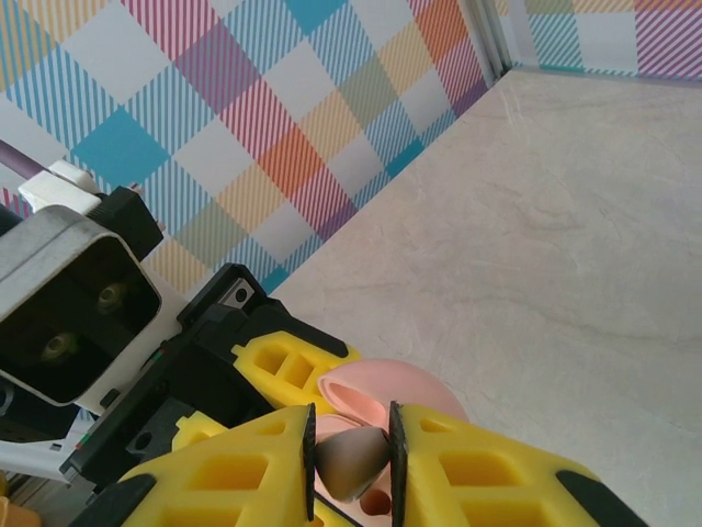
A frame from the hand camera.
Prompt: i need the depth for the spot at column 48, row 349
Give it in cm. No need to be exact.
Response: Somewhere near 11 centimeters.

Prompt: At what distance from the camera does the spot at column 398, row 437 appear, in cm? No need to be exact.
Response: About 8 centimeters.

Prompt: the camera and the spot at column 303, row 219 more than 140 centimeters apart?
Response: No

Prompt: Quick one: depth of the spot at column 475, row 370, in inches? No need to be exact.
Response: It's roughly 18 inches from the lens.

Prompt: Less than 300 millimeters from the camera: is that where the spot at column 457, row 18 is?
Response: No

